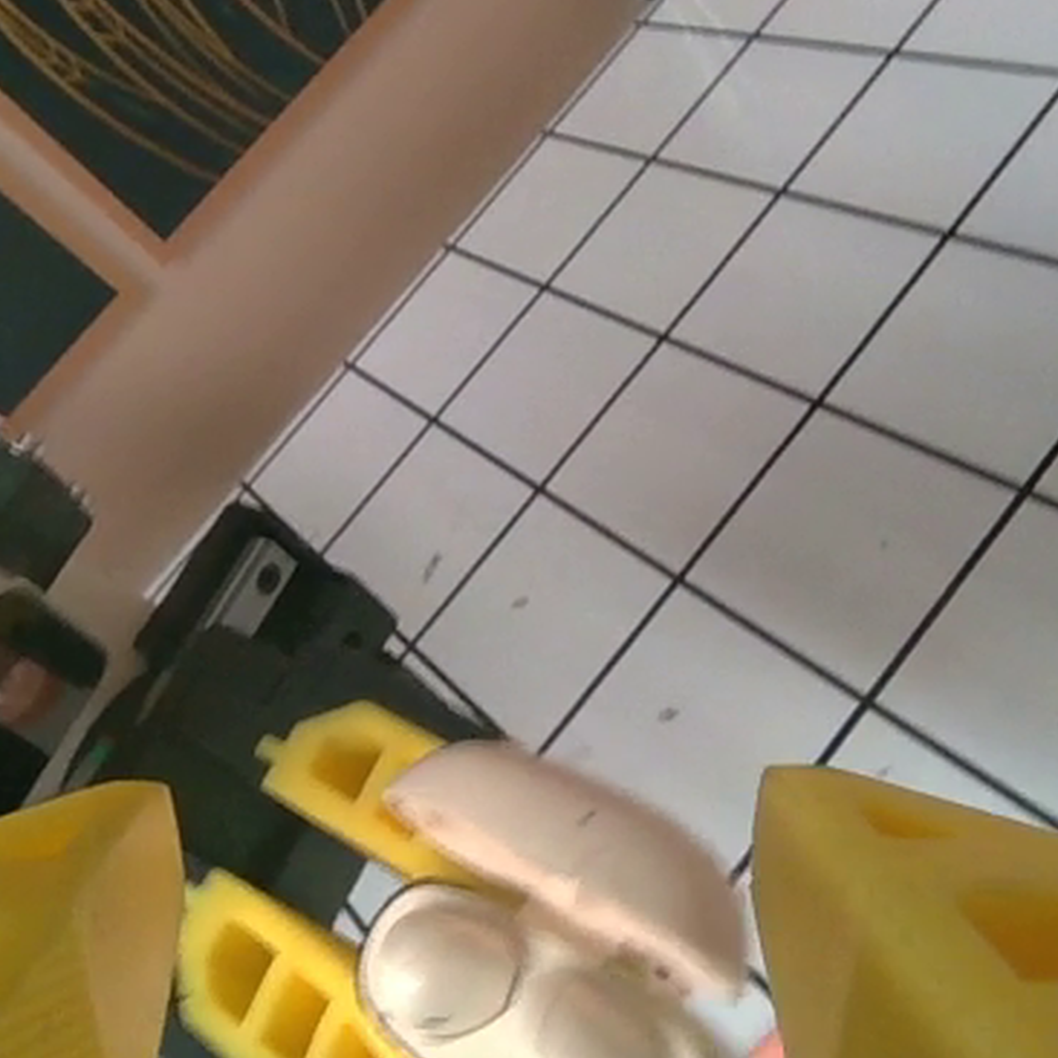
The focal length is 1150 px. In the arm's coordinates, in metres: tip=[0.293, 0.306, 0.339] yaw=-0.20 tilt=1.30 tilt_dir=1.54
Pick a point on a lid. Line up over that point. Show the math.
Lid: at (524, 819)
Going straight down, the gripper lands at: (705, 1002)
Offset right in the picture ≈ -0.017 m
Offset up in the picture ≈ 0.022 m
Picture right, in the arm's axes = (cos(yaw), sin(yaw)) = (cos(-0.20), sin(-0.20)) = (0.980, -0.199)
Picture up, in the arm's axes = (-sin(yaw), cos(yaw)) = (0.199, 0.980)
Move = offset right × picture right + offset up × picture up = -0.017 × (0.980, -0.199) + 0.022 × (0.199, 0.980) = (-0.012, 0.025) m
Target = tip + move = (0.293, 0.306) + (-0.012, 0.025) = (0.281, 0.331) m
Distance to move = √((-0.012)² + 0.025²) = 0.028 m
Lined up before moving (within 0.02 m)? 0.028 ≥ 0.02, so no
